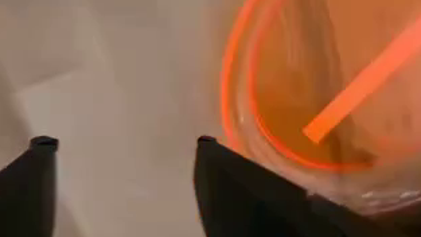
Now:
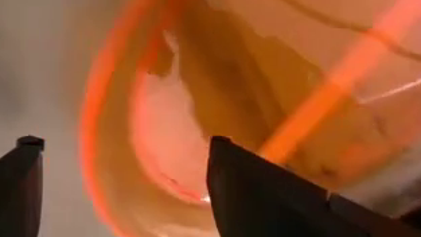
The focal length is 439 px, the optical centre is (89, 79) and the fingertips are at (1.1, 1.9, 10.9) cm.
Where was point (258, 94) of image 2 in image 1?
[329, 62]
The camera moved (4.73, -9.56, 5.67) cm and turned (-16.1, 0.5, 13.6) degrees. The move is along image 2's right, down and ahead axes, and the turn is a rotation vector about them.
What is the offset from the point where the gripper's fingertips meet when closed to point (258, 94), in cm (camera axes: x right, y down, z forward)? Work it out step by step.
Match in image 1: (329, 62)
Lens distortion: small
With the camera's turn undone = (329, 62) rotated by (16.1, -0.5, -13.6) degrees = (314, -126)
Disparity in y = -126 − 94 = -220 px
Pixels from centre = -126 − 79 = -205 px
Depth = (focal length × move down − pixels from centre × move ahead) ÷ disparity = (439 × (-9.56) − (-205) × 5.67) ÷ (-220) = (-4196.84 − (-1162.35)) ÷ (-220) = -3034.49 ÷ (-220) = 13.8 cm
Right of the camera = (x − centre x) × depth ÷ focal length = (258 − 89) × 13.8 ÷ 439 = 5.3 cm
Down from the camera = (y − centre y) × depth ÷ focal length = (94 − 79) × 13.8 ÷ 439 = 0.5 cm
From the fingertips = (right, down, depth) − fingertips = (5.3, 0.5, 13.8) − (1.1, 1.9, 10.9) = (4.2, -1.4, 2.9) cm
Between the fingers? no
